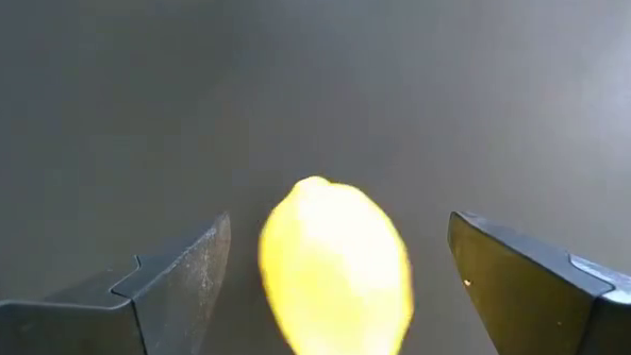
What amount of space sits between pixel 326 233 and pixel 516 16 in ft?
0.576

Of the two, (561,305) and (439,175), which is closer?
(561,305)

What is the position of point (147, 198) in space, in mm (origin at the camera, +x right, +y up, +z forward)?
(-70, -9, 145)

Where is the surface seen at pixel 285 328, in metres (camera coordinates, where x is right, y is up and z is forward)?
(-0.008, -0.043, 0.099)

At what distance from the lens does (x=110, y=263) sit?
0.444 feet

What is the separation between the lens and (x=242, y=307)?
13.5cm

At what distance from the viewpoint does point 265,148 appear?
0.508ft

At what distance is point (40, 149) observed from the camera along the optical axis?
148 mm

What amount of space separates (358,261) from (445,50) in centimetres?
13.2

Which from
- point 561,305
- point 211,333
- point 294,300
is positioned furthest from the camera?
point 211,333

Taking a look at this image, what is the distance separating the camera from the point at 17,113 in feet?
0.498

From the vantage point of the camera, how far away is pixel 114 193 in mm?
144

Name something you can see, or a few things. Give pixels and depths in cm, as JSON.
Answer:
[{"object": "smooth yellow oval lemon-like fruit", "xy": [336, 268], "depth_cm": 9.5}]

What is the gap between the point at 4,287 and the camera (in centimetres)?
13.1

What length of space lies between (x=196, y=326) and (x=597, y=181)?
183 millimetres

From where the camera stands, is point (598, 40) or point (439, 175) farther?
point (598, 40)

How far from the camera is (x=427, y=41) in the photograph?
7.03 inches

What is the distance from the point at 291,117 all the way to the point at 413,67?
68 mm
